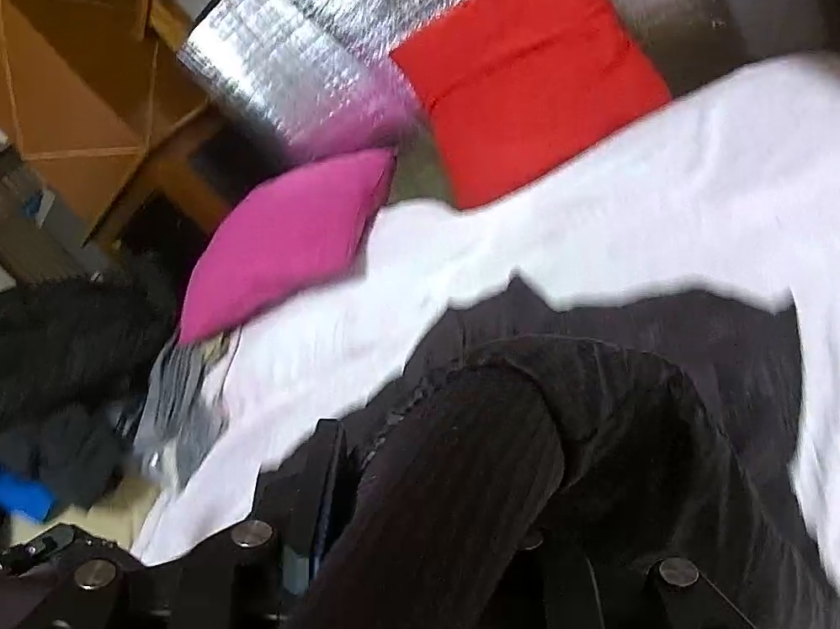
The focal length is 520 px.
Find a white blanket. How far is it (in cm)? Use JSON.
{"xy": [695, 196], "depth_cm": 42.3}
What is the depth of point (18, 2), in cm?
77.7
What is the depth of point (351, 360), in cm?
67.2
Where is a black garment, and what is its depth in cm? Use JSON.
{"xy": [13, 382], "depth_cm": 70.4}
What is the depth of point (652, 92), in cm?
61.6
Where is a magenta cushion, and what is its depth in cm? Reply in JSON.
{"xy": [297, 230], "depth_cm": 74.6}
